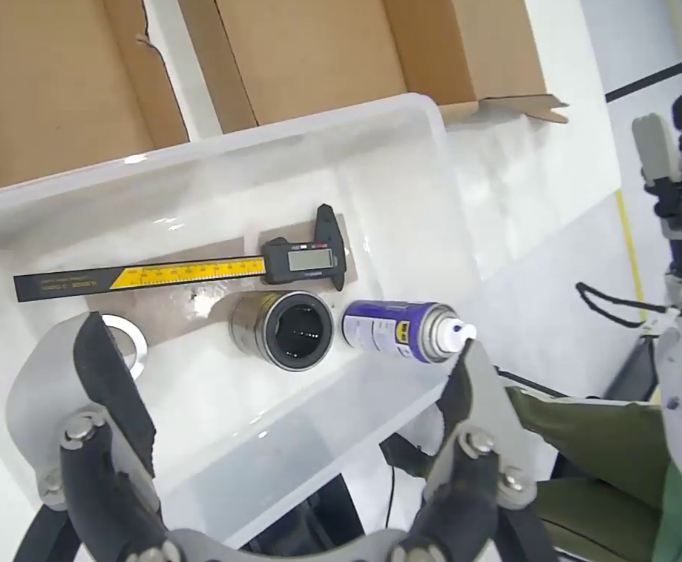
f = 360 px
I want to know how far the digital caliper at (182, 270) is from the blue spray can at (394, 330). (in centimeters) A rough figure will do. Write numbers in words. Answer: sixteen centimetres
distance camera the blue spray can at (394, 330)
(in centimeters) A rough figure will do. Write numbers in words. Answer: twenty-six centimetres
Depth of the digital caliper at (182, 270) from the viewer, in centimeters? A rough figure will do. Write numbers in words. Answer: twenty-four centimetres
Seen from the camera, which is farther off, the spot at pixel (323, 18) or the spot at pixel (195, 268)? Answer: the spot at pixel (323, 18)
